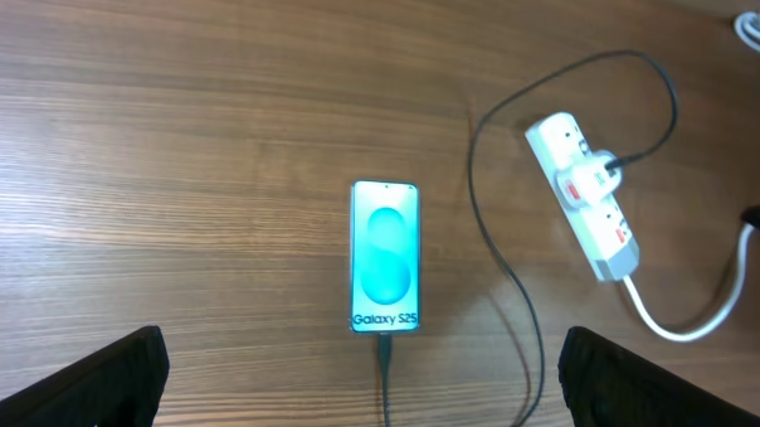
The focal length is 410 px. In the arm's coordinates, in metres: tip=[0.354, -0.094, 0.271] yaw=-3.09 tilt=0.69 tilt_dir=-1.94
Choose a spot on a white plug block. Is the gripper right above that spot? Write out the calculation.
White plug block: at (556, 139)
Spot straight below the gripper: (263, 291)
Gap right in the picture ≈ 0.318 m
Gap up in the picture ≈ 0.171 m
Picture right, in the arm's axes = (cos(yaw), sin(yaw)) = (cos(-3.09), sin(-3.09)) = (-0.999, -0.052)
Picture up, in the arm's axes = (-sin(yaw), cos(yaw)) = (0.052, -0.999)
Move = gap right * picture right + gap up * picture up = 0.318 * (-0.999, -0.052) + 0.171 * (0.052, -0.999) = (-0.309, -0.187) m
Goal = tip + move = (0.354, -0.094) + (-0.309, -0.187) = (0.045, -0.281) m
Distance to move = sqrt((-0.309)^2 + (-0.187)^2) = 0.361 m
Lined up (within 0.02 m)? 0.361 >= 0.02, so no
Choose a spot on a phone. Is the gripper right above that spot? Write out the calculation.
Phone: at (385, 202)
Spot straight below the gripper: (263, 291)
Gap right in the picture ≈ 0.114 m
Gap up in the picture ≈ 0.086 m
Picture right, in the arm's axes = (cos(yaw), sin(yaw)) = (cos(-3.09), sin(-3.09)) = (-0.999, -0.052)
Picture up, in the arm's axes = (-sin(yaw), cos(yaw)) = (0.052, -0.999)
Move = gap right * picture right + gap up * picture up = 0.114 * (-0.999, -0.052) + 0.086 * (0.052, -0.999) = (-0.109, -0.092) m
Goal = tip + move = (0.354, -0.094) + (-0.109, -0.092) = (0.245, -0.186) m
Distance to move = sqrt((-0.109)^2 + (-0.092)^2) = 0.143 m
Lined up (within 0.02 m)? 0.143 >= 0.02, so no
